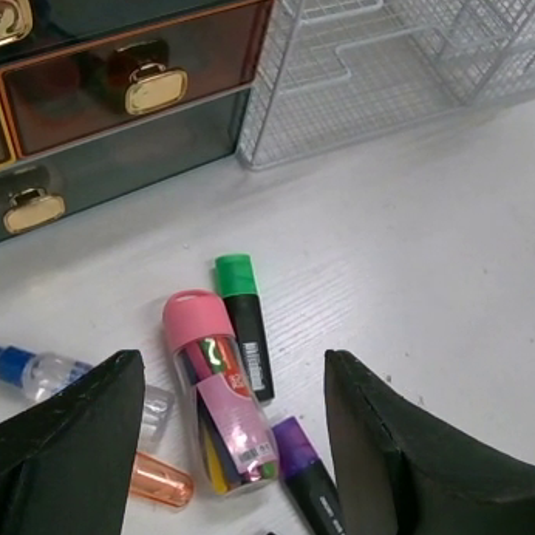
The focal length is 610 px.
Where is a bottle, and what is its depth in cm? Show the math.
Position in the image: (234, 435)
Endpoints: (185, 292), (249, 486)
Size in the image = √((249 − 185)² + (486 − 292)²) = 204 px
Physical size ≈ 12.6 cm
Distance from the camera = focal length × physical size / size in the image = 610 × 12.6 / 204 = 37.7 cm
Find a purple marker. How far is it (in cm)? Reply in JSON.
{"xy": [305, 477], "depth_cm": 37.0}
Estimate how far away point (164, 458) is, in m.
0.378
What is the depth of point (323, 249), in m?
0.460
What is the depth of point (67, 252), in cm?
42.4
